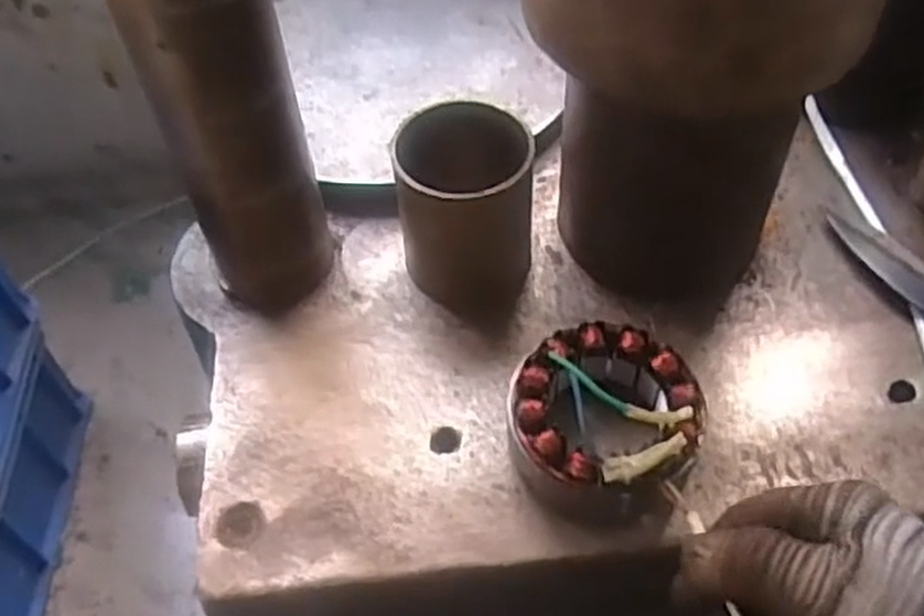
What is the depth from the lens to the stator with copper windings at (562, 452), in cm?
40.1
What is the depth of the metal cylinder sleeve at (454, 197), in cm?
45.6
